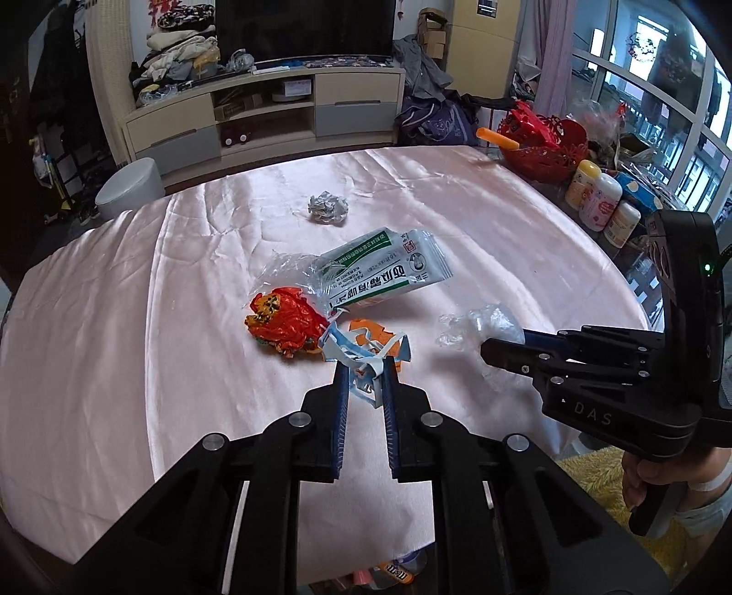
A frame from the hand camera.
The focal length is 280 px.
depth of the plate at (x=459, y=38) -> This photo doesn't show any plate.
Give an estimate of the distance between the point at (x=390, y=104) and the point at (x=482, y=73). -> The distance is about 716 mm.
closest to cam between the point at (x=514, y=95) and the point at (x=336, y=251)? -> The point at (x=336, y=251) is closer to the camera.
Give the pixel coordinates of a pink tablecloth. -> (x=183, y=298)
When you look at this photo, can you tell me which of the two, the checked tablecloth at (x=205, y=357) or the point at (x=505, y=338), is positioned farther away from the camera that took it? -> The camera can't see the checked tablecloth from here.
